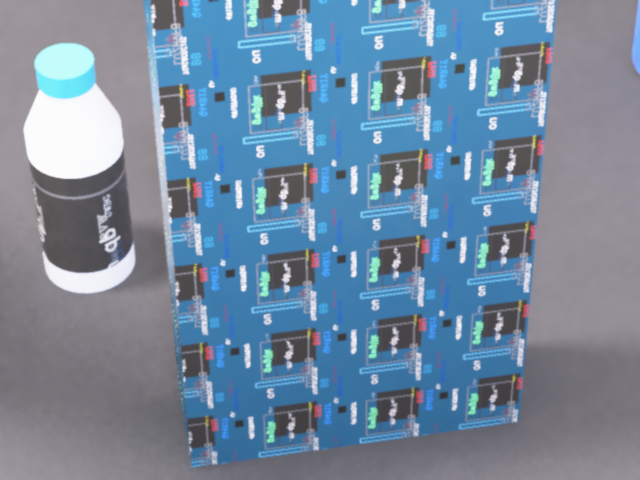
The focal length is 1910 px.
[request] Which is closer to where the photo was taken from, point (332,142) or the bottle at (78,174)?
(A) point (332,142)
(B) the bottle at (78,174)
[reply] (A)
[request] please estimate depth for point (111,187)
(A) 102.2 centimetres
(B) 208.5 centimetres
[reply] (A)
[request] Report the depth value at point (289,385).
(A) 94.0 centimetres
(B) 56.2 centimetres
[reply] (A)
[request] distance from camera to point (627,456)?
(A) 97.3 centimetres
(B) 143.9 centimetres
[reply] (A)
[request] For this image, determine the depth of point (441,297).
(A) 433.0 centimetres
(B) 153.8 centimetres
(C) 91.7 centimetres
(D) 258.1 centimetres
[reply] (C)
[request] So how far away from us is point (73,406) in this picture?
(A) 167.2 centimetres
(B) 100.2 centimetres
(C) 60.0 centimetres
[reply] (B)
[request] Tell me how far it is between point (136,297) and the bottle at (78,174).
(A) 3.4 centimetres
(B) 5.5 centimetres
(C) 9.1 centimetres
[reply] (C)
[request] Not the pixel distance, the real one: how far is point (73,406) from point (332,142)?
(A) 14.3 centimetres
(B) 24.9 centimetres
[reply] (B)
